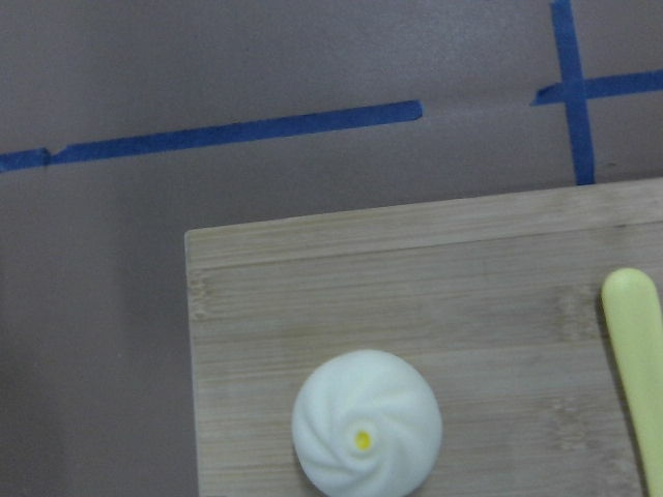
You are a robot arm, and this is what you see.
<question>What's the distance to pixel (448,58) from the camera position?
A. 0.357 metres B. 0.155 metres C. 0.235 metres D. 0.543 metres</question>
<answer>C.</answer>
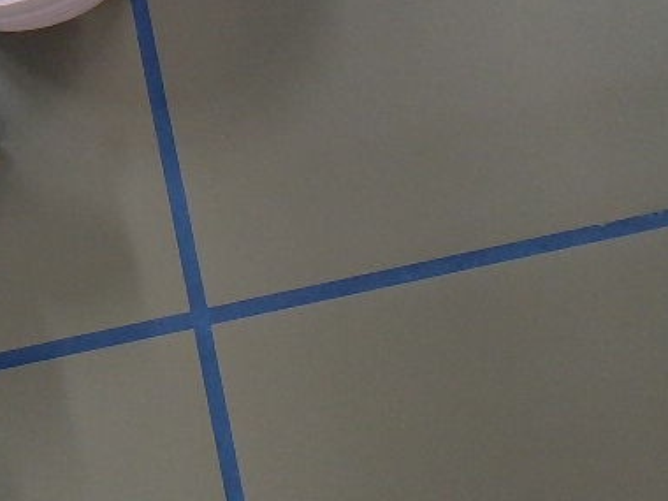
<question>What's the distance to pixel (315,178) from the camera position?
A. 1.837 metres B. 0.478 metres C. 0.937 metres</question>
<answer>B.</answer>
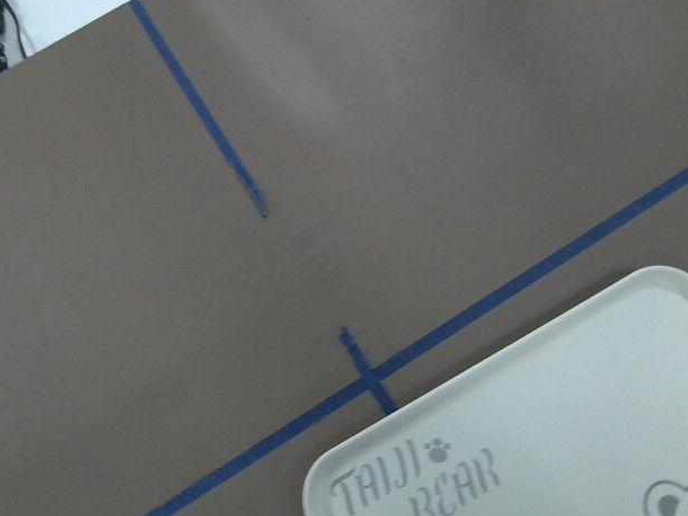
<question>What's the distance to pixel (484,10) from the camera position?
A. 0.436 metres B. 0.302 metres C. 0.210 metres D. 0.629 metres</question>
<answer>A.</answer>
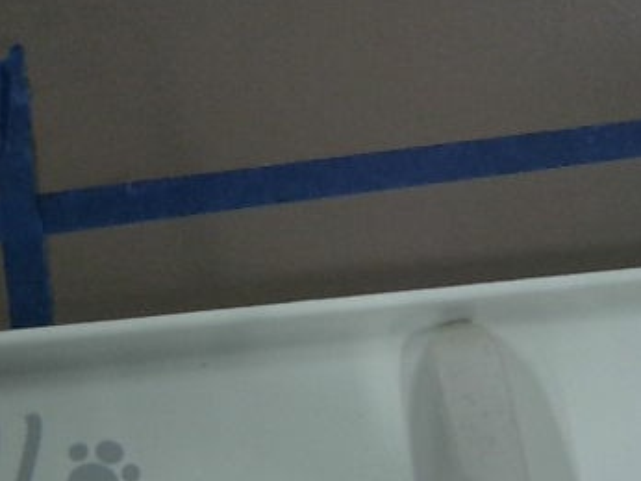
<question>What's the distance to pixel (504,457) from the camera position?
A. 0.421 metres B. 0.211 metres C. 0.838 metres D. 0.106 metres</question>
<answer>B.</answer>
